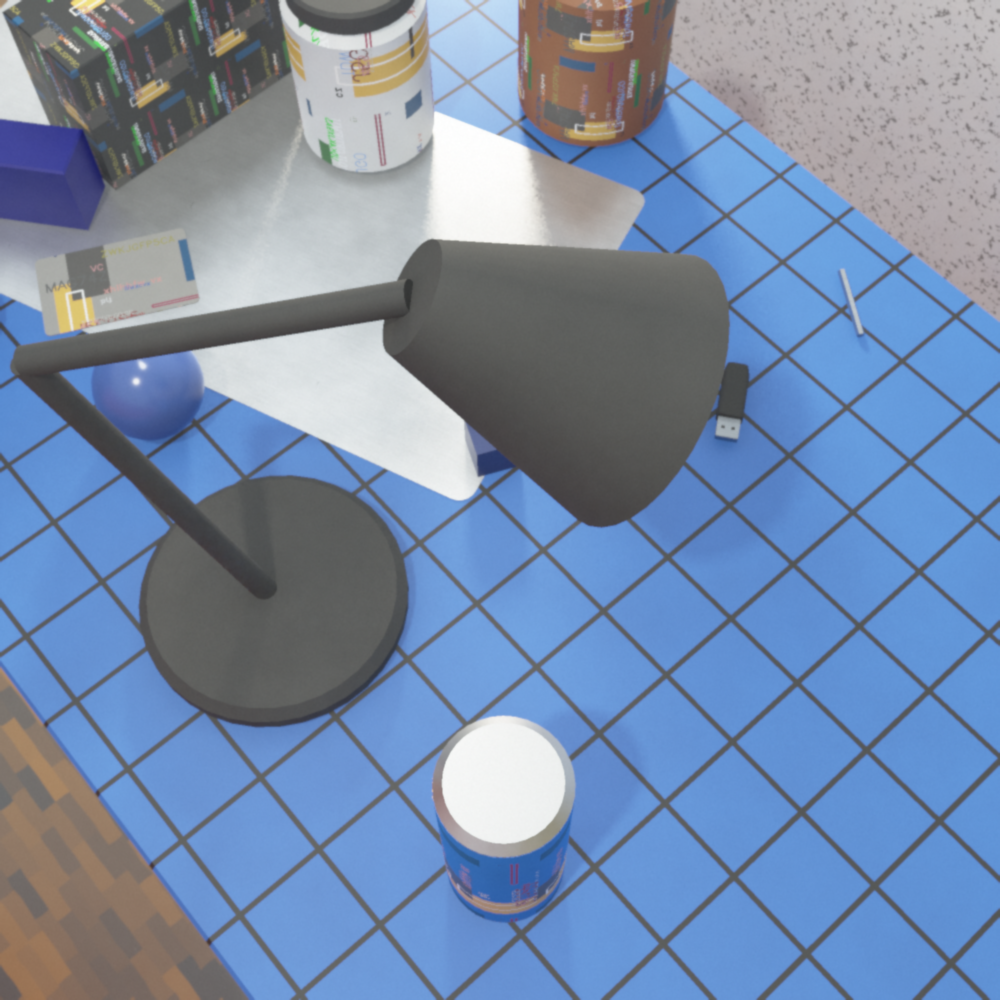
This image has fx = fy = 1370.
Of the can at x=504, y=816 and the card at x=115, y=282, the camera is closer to the can.
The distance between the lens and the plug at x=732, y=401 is 72.2 centimeters.
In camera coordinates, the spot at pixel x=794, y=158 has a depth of 118.6 centimeters.
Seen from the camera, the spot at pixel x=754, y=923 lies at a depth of 60.9 centimeters.
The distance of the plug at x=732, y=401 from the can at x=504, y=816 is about 30.5 centimeters.
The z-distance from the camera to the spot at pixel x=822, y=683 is 66.1 centimeters.
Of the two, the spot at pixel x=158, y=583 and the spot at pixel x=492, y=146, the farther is the spot at pixel x=492, y=146.
